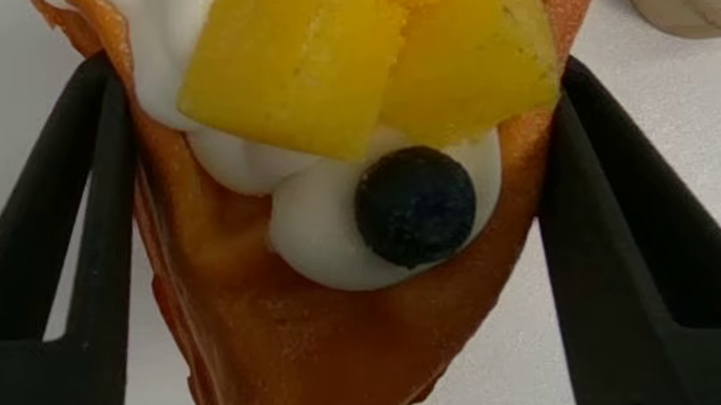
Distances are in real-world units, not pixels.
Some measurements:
line length the spot at (x=502, y=200) to the spot at (x=195, y=114): 42 mm
further back: the spot at (x=341, y=220) or the spot at (x=642, y=118): The spot at (x=642, y=118)
the triangle bread at pixel (x=312, y=361) depth from viewpoint: 116 mm
the spot at (x=237, y=181) depth (from camera): 110 mm
